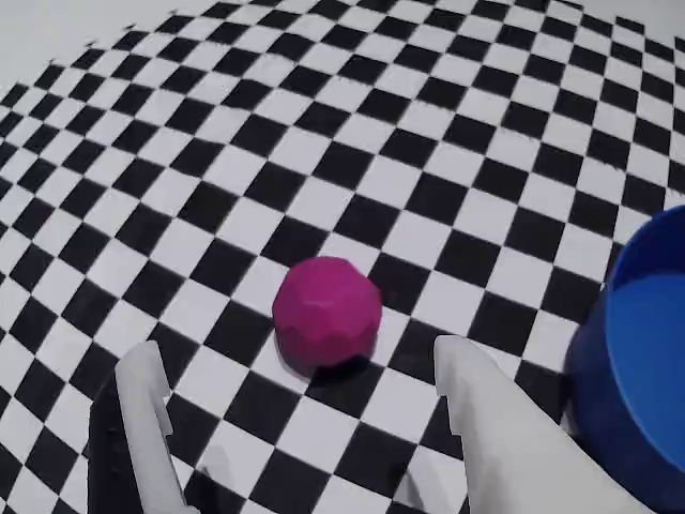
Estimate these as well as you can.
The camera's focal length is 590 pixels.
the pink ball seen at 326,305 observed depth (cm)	17
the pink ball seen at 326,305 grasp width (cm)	3
